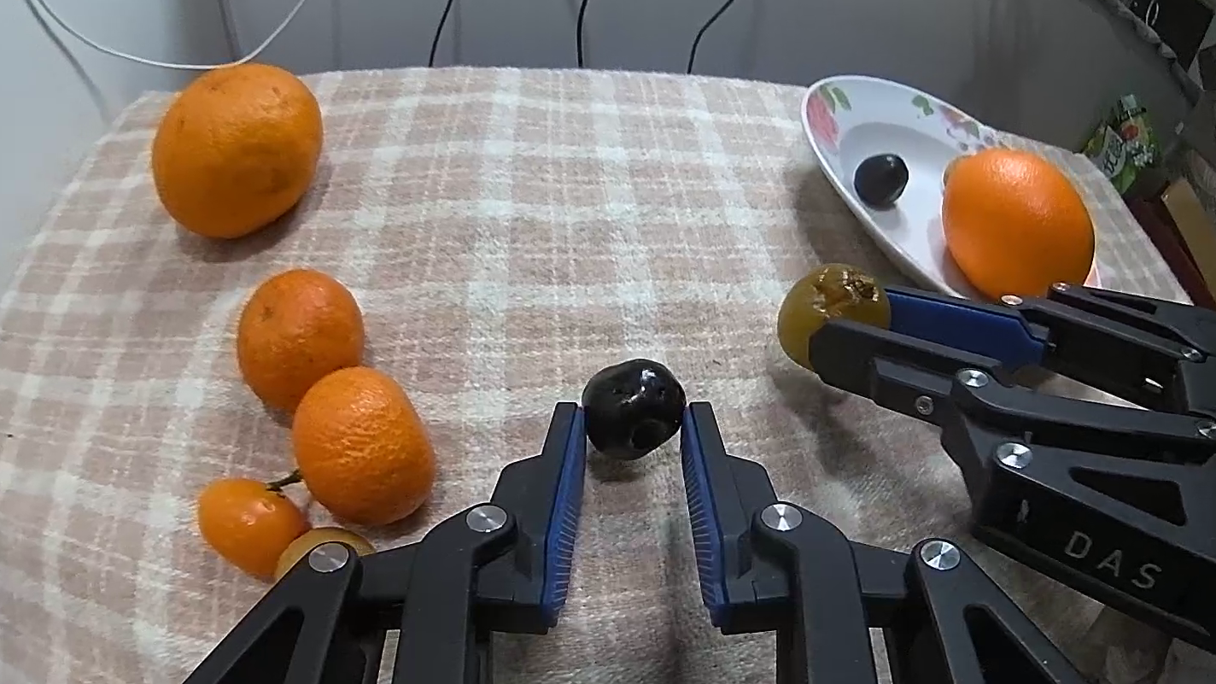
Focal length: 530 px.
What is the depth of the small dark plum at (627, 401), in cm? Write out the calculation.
Physical span ≈ 2.2 cm
Edges: (606, 367), (656, 447)
Span in the image = √((656 − 606)² + (447 − 367)²) = 94 px
Depth = focal length × physical span ÷ span in the image = 530 × 2.2 ÷ 94 = 12.4 cm
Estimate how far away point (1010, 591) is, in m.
0.115
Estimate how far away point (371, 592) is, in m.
0.064
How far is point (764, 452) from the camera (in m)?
0.145
